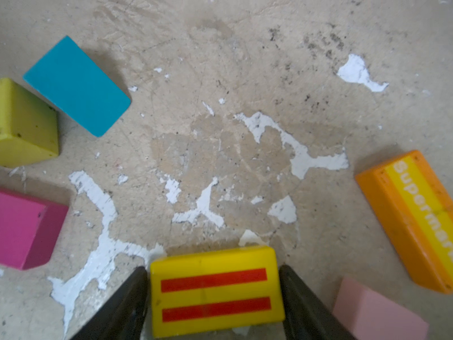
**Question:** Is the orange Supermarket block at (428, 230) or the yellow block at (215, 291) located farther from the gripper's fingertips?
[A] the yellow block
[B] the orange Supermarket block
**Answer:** [B] the orange Supermarket block

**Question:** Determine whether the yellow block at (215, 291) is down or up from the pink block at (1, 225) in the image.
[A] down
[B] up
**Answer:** [A] down

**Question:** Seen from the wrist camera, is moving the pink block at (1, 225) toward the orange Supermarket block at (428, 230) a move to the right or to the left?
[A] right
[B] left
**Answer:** [A] right

